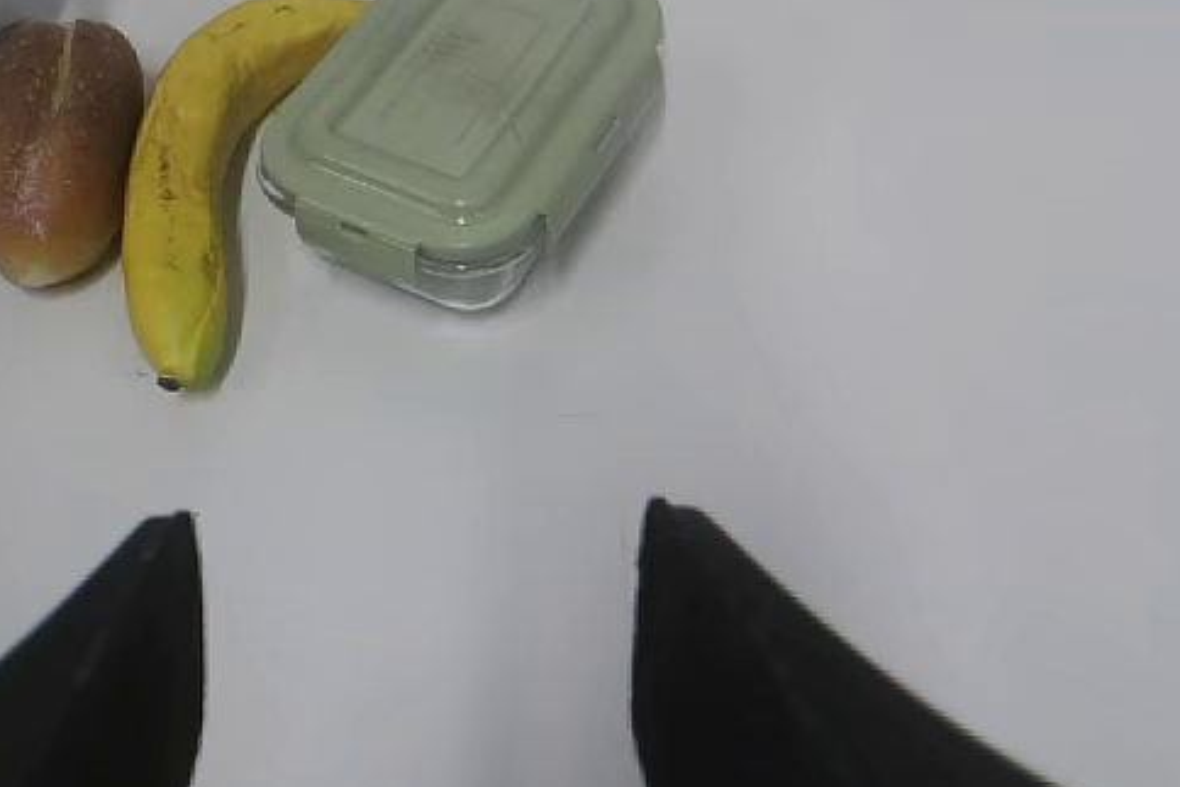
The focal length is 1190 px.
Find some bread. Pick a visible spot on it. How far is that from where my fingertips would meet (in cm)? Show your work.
Where the fingertips would meet: at (416, 596), depth ≈ 12.1 cm
Bread: at (45, 147), depth ≈ 41.0 cm
Ahead = object depth − fingertip depth = 41.0 − 12.1 = 28.9 cm
Right of the fingertips ≈ -13.0 cm
Down from the fingertips ≈ -9.3 cm
Straight-line distance = √(ahead² + right² + down²) = √(28.9² + (-13.0)² + (-9.3)²) = 33.0 cm
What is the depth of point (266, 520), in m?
0.38
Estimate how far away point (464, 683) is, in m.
0.34
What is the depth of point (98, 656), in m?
0.09
